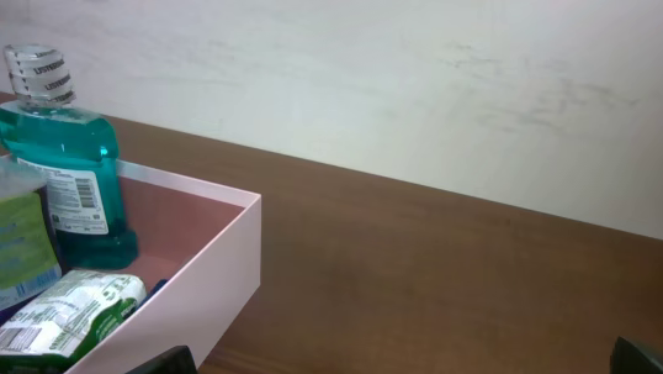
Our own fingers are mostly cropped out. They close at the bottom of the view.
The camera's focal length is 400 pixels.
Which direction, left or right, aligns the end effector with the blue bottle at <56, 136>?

From what I can see, left.

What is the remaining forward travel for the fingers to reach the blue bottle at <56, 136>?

Still 20.5 cm.

